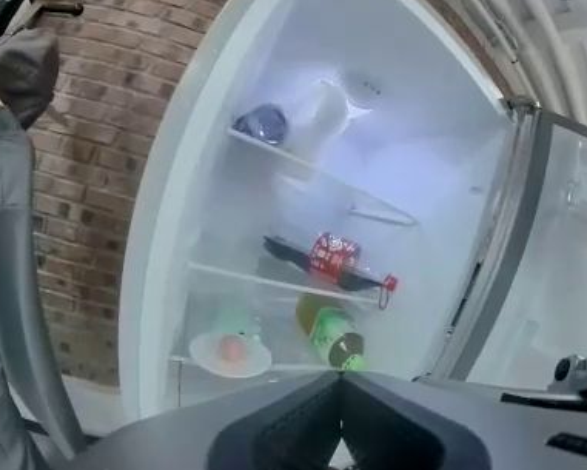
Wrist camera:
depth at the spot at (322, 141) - 0.485 m
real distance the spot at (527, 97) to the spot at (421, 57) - 0.219 m
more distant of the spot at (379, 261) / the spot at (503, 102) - The spot at (379, 261)
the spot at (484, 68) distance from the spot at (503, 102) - 0.081 m
